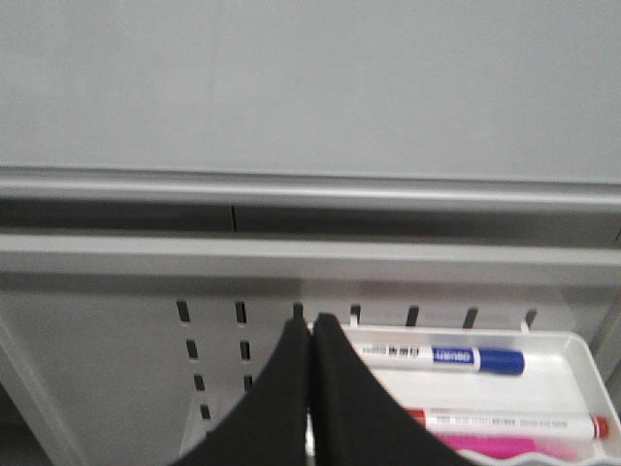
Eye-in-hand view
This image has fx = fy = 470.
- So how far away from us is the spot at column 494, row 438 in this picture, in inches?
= 11.8
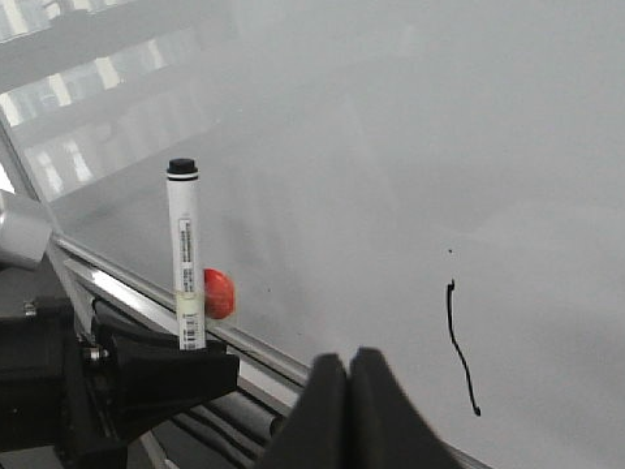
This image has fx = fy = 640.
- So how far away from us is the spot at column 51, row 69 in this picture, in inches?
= 21.7
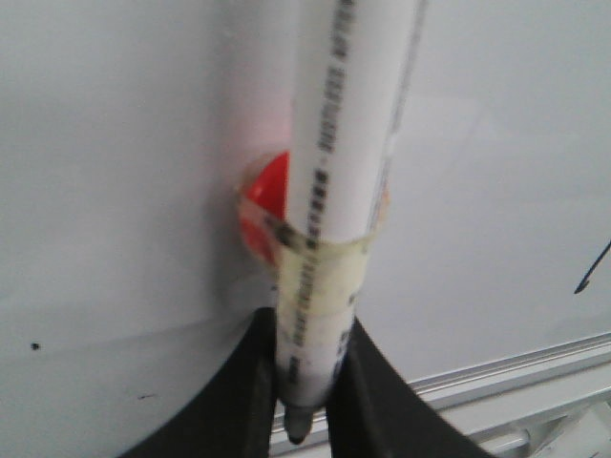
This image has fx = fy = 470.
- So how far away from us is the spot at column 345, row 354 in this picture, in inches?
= 3.5
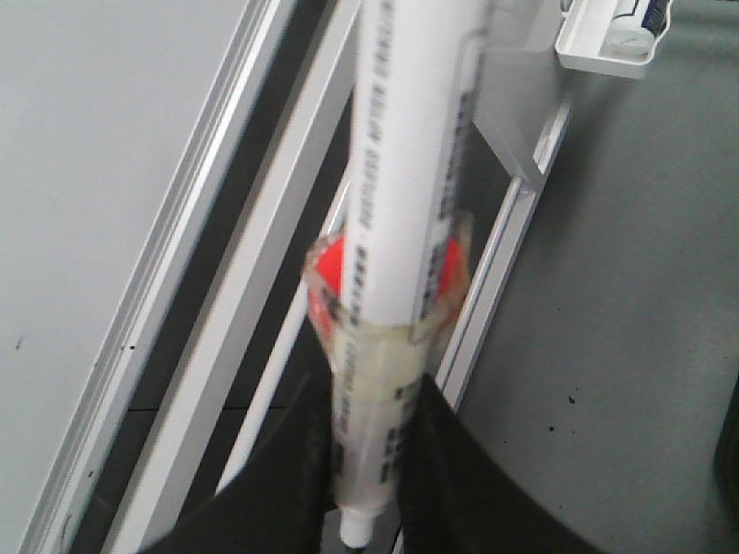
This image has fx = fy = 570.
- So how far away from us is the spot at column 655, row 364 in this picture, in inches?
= 33.6
